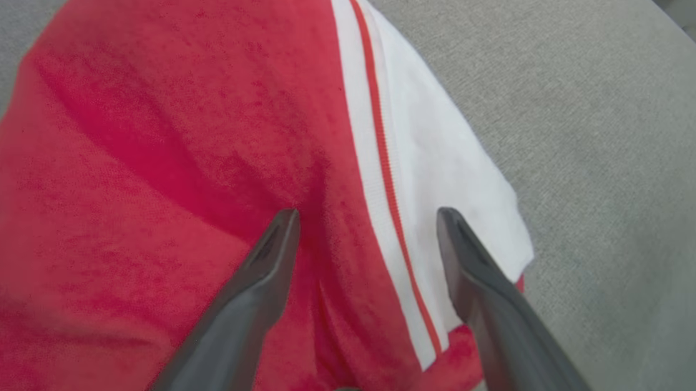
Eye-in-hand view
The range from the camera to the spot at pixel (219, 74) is 10.4 cm.
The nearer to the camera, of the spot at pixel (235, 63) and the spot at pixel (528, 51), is the spot at pixel (235, 63).
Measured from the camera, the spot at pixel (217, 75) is 10.4 cm away.
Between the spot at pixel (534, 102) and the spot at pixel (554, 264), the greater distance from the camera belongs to the spot at pixel (534, 102).
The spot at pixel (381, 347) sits 9.9 cm from the camera.
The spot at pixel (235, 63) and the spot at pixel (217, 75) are 0.6 cm apart.
